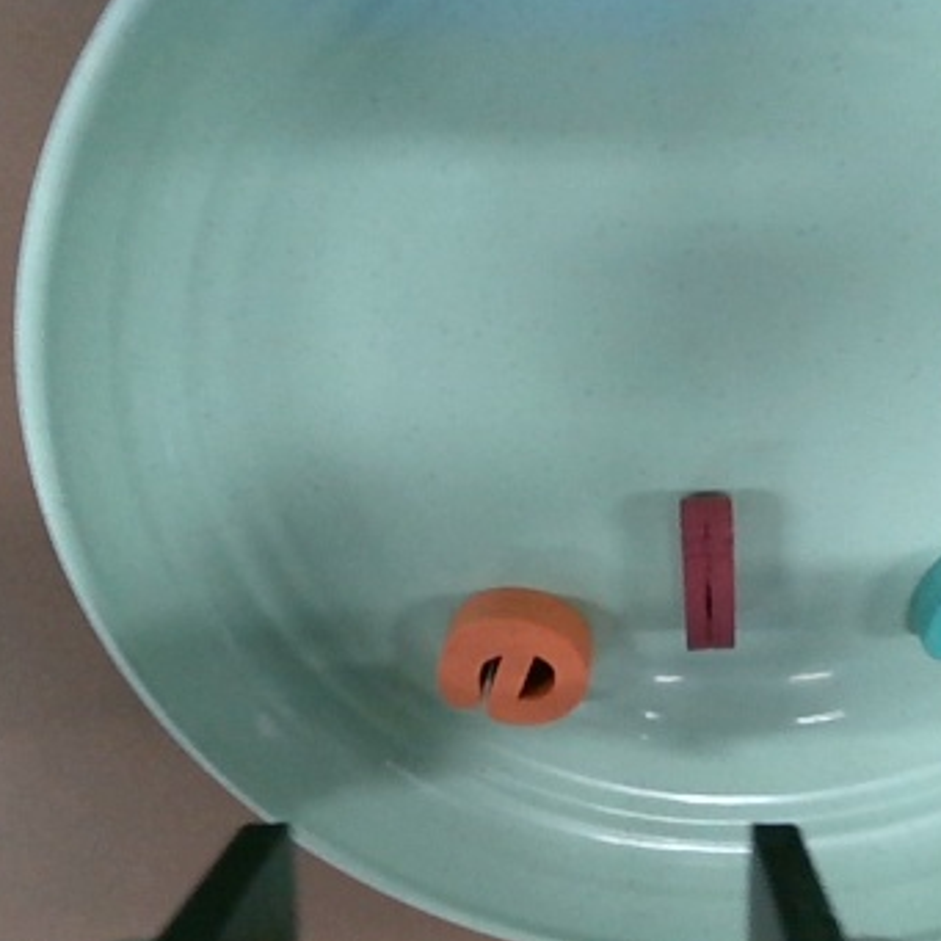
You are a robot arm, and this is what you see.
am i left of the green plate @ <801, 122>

yes

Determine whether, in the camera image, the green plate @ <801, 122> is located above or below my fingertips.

above

